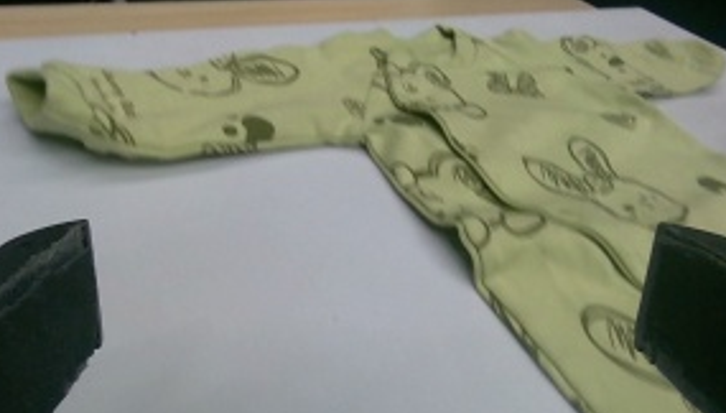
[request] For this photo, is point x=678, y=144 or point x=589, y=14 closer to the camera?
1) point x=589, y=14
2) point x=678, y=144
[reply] 2
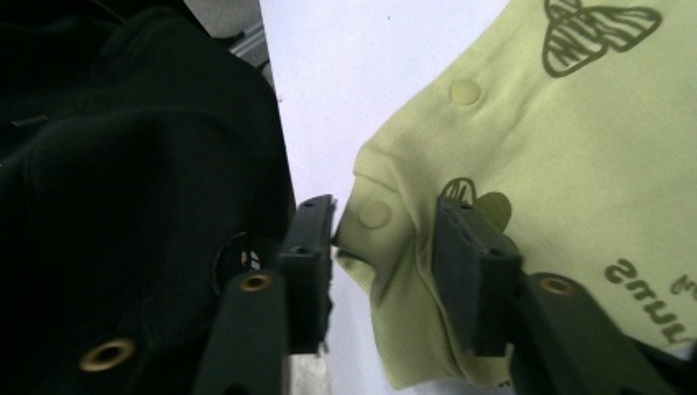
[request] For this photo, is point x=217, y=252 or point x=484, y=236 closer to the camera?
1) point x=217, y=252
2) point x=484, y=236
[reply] 2
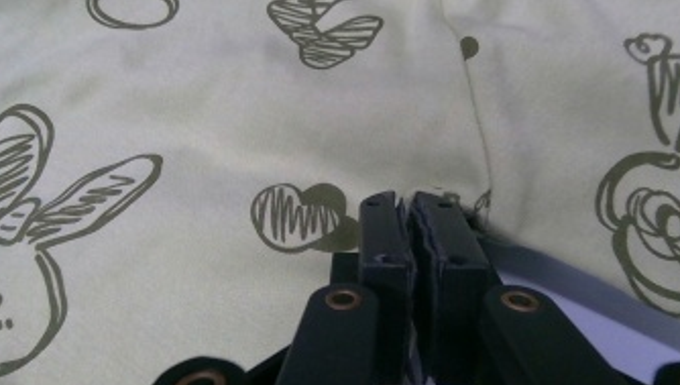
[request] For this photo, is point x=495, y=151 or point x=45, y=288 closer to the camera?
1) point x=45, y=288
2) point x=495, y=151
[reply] 2
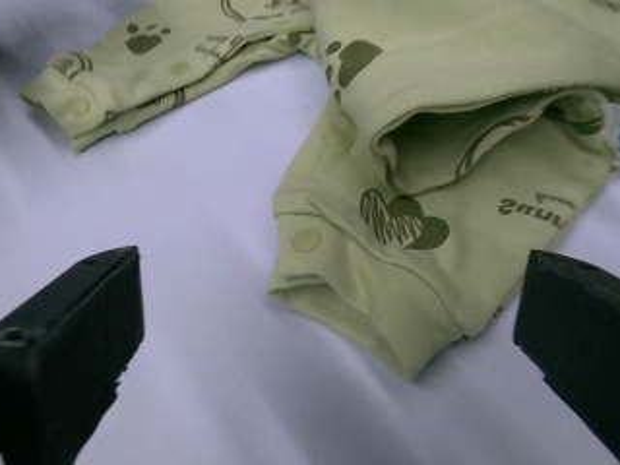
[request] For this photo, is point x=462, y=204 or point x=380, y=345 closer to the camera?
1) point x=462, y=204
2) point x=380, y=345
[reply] 2
